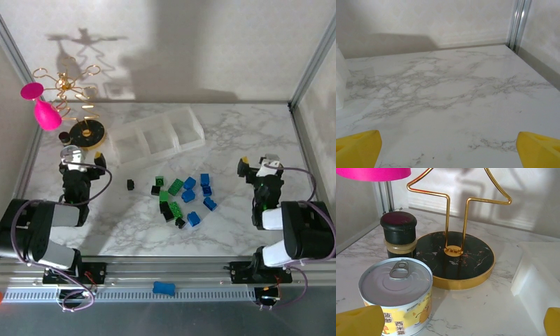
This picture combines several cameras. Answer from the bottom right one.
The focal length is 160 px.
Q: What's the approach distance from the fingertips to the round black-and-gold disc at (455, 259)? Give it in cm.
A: About 17.7 cm.
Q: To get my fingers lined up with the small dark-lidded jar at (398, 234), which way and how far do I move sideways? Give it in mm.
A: 76 mm to the left.
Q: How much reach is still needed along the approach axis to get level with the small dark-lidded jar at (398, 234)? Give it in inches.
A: About 4.2 in.
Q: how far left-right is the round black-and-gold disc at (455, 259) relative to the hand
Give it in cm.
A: 1.6 cm to the left.
